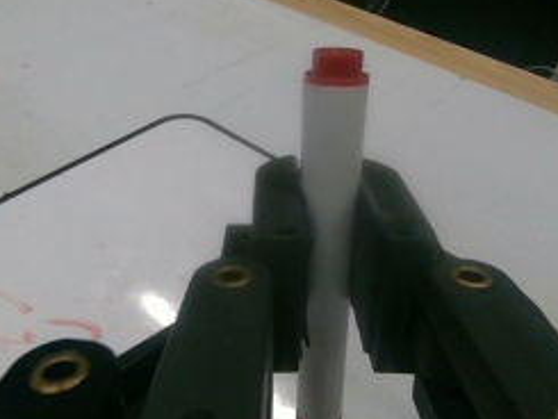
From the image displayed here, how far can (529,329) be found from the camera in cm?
6.1

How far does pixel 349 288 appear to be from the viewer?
0.321 ft

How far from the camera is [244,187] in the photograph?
228mm

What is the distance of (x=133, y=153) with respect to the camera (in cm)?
23.8

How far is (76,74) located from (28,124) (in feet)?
0.183

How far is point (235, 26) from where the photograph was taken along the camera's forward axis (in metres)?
0.364

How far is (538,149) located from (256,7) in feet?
0.781

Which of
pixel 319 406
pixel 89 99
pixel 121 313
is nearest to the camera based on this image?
pixel 319 406

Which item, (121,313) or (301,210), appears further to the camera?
(121,313)

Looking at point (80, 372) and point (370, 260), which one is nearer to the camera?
point (80, 372)

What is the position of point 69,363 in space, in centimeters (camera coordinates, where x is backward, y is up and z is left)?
(-6.3, -1.9, 2.6)

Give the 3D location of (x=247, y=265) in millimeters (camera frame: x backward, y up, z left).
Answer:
(-76, -8, 5)

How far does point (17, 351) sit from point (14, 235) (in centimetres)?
5.3

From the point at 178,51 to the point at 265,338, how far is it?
0.973 ft

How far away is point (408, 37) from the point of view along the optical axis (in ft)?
1.388

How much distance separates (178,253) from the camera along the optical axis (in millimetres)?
195

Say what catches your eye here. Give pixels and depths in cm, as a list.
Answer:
- white marker [335, 130]: 8.7 cm

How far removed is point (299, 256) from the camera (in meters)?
0.079
